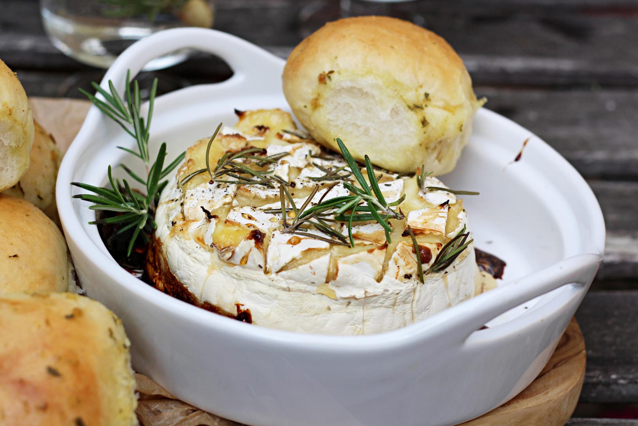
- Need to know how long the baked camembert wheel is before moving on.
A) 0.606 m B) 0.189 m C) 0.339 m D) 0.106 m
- D
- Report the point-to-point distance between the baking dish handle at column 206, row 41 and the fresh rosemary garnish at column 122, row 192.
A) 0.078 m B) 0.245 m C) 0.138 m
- A
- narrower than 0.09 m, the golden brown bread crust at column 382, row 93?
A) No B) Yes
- B
